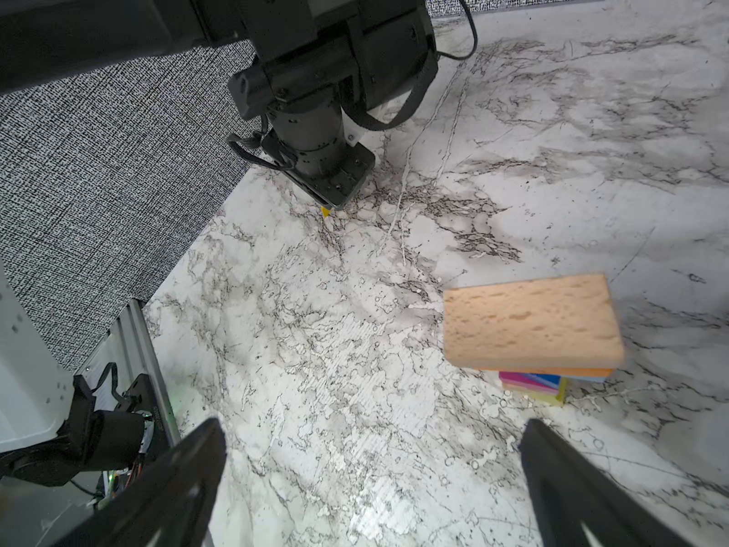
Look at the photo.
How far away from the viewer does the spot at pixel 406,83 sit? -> Roughly 21.3 centimeters.
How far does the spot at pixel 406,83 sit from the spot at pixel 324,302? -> Straight line: 24.0 centimeters.
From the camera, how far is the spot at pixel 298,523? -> The camera is 28.1 centimeters from the spot at pixel 298,523.
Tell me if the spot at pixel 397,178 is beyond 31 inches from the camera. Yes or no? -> No.
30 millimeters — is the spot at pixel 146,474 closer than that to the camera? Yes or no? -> No.
